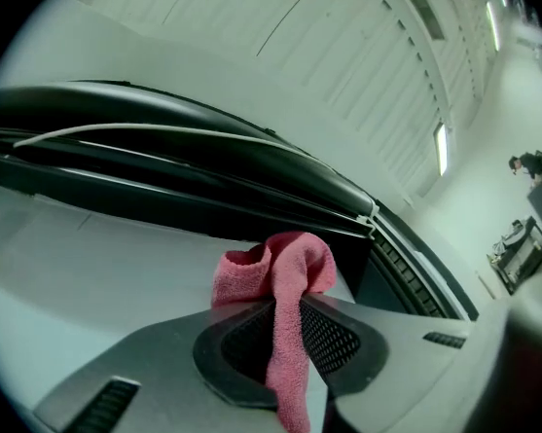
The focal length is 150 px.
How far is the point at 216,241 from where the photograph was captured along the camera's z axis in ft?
0.50

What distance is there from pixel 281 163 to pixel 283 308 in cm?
11.1

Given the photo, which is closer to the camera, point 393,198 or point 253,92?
point 253,92

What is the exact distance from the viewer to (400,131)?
46.16 inches

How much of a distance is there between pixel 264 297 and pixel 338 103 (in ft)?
4.58

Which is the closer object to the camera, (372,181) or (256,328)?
(256,328)

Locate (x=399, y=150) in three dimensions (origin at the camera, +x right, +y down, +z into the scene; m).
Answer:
(1.556, -0.843, 1.344)

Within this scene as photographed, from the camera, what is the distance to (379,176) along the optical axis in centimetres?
142.8

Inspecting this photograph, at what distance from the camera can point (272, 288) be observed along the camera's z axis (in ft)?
0.32

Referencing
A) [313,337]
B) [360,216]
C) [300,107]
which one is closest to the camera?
[313,337]

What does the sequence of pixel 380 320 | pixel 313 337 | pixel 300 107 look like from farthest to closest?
1. pixel 300 107
2. pixel 313 337
3. pixel 380 320

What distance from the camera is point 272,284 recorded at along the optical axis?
0.317 ft

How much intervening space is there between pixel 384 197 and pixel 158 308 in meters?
2.29

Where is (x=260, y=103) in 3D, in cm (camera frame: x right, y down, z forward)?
(-7.7, -70.2, 79.3)

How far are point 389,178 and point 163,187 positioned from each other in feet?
7.01

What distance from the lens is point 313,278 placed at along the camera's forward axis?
0.345 feet

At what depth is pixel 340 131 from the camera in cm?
103.3

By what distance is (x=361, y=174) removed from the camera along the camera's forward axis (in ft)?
4.46

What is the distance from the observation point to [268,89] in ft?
2.46

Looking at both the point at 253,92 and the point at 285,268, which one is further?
the point at 253,92

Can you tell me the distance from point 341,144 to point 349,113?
0.30 meters

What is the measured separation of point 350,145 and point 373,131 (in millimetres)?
378

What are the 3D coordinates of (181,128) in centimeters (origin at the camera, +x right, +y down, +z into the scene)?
(-5.4, -5.2, 7.4)
